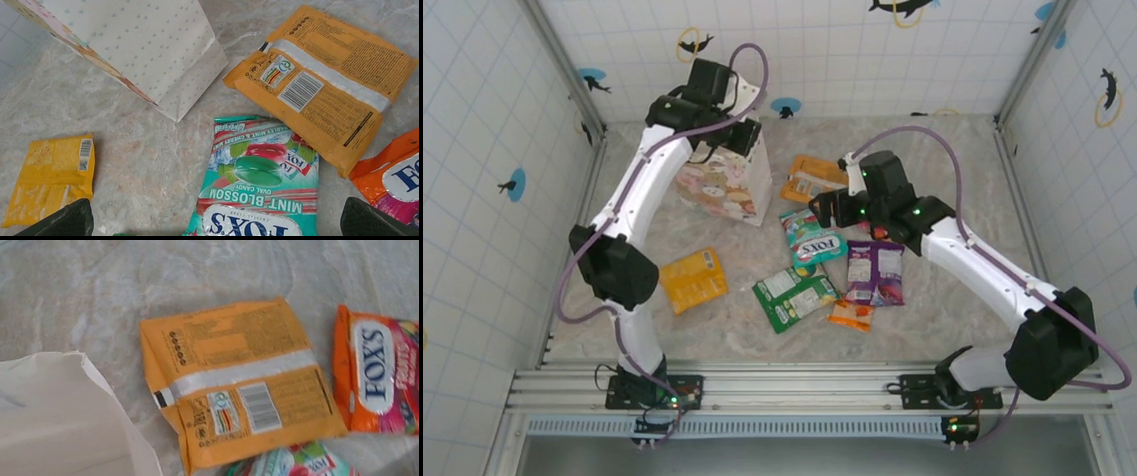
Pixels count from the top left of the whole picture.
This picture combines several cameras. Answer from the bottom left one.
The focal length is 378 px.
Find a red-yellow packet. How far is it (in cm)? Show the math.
Location: (400, 373)
Opposite edges: (400, 432), (410, 321)
Size in the image = sqrt((410 - 400)^2 + (432 - 321)^2) = 111 px
Physical size ≈ 11.7 cm
Depth = focal length * physical size / size in the image = 378 * 11.7 / 111 = 39.8 cm
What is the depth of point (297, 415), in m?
0.34
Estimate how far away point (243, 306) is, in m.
0.37
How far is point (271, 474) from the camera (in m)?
0.34
